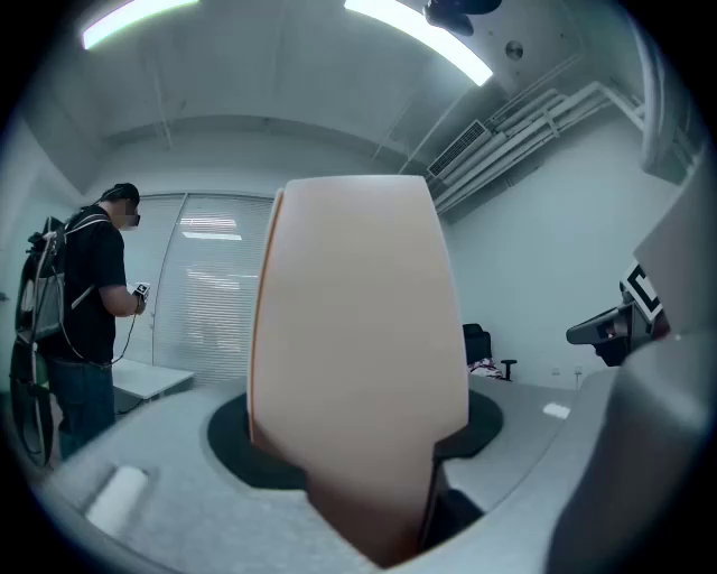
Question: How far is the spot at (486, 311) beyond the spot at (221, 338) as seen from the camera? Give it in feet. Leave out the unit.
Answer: 3.4

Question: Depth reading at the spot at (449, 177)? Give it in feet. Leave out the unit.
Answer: 6.8

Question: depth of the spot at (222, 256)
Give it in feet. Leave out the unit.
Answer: 4.1

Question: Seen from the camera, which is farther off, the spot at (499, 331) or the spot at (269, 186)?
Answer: spot at (499, 331)

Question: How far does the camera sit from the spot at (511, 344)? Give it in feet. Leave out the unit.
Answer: 5.7

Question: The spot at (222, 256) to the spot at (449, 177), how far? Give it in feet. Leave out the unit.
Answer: 9.9

